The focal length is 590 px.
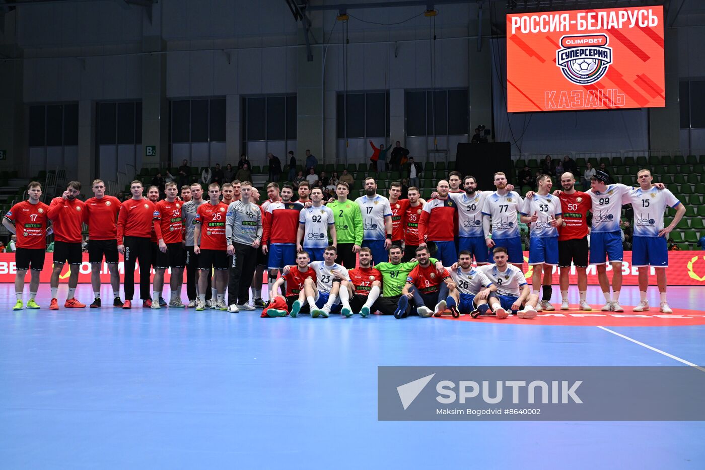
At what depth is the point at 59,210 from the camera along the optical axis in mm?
10711

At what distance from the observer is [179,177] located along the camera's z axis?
84.0 ft

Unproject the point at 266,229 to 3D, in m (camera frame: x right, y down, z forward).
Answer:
(-1.55, -0.09, 10.66)

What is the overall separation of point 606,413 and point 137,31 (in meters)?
28.3

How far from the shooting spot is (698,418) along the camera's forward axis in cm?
367

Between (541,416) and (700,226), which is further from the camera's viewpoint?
(700,226)

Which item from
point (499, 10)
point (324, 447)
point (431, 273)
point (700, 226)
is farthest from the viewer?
point (499, 10)

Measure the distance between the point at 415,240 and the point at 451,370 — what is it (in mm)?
5984

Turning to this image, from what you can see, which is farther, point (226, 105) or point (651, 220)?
point (226, 105)

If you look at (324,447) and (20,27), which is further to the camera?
(20,27)

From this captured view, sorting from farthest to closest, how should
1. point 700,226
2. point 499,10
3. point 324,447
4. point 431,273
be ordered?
point 499,10
point 700,226
point 431,273
point 324,447

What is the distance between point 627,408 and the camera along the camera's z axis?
388cm

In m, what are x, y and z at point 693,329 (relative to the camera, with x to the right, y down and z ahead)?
(4.42, 1.23, 7.64)

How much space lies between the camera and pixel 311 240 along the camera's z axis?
33.9ft

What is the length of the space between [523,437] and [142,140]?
26794 millimetres

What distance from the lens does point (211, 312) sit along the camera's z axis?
10102 mm

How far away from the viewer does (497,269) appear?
9.35 m

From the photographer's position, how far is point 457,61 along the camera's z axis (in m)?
25.7

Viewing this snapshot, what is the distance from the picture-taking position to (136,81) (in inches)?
1096

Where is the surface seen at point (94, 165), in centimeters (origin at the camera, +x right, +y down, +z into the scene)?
(-1245, -333, 2848)

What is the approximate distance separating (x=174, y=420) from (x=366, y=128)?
78.4ft

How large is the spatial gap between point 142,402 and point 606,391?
3.28 m

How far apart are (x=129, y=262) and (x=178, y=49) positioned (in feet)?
63.3
